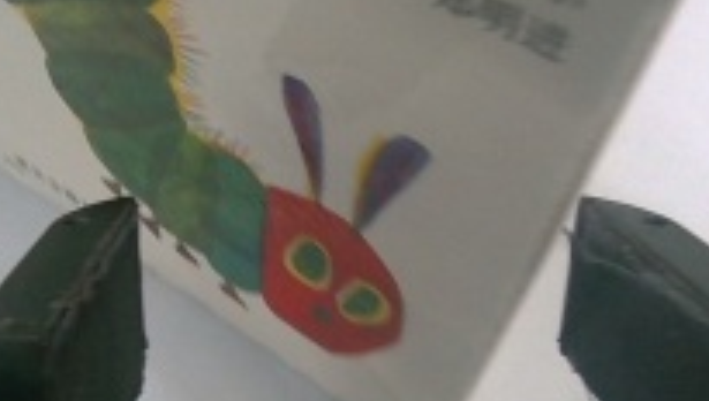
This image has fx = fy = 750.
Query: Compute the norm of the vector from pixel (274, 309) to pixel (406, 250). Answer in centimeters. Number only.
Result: 4.7
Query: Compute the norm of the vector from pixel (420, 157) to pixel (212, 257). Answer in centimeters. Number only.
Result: 6.1
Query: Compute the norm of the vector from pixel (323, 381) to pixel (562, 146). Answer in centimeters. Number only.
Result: 9.2
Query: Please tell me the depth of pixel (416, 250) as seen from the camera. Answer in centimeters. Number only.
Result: 8.3
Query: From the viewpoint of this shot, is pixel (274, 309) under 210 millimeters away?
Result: Yes.
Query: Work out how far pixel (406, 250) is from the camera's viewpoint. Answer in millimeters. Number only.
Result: 84
